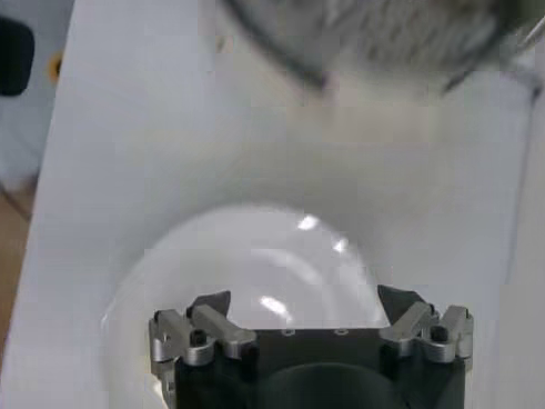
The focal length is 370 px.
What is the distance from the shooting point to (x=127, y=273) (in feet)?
1.321

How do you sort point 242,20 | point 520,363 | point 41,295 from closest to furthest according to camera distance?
point 242,20 → point 41,295 → point 520,363

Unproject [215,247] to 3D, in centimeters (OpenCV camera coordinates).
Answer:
(-6.2, 4.7, 40.8)

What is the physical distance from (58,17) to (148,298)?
815 millimetres

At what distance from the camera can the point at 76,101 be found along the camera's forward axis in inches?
15.61

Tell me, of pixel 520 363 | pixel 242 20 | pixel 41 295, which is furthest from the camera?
pixel 520 363

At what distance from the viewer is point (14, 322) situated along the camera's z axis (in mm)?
384

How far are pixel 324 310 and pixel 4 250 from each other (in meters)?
1.111

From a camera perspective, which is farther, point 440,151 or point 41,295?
point 440,151

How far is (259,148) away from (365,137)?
136mm

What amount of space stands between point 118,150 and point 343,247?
27.0 centimetres

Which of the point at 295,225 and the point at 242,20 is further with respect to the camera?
the point at 295,225

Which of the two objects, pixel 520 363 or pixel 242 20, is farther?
pixel 520 363

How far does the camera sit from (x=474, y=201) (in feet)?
1.583

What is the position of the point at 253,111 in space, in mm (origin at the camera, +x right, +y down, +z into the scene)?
(-21, -108, 431)

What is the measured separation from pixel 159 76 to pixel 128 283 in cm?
22.5

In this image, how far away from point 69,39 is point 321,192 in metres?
0.319

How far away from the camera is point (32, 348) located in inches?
15.21

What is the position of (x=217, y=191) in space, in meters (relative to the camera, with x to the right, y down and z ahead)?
(-0.063, -0.014, 0.422)

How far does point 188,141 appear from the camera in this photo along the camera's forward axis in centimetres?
41.7

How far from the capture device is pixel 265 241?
16.43 inches

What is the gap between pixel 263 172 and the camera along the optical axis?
43.3cm

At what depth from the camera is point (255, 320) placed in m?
0.422
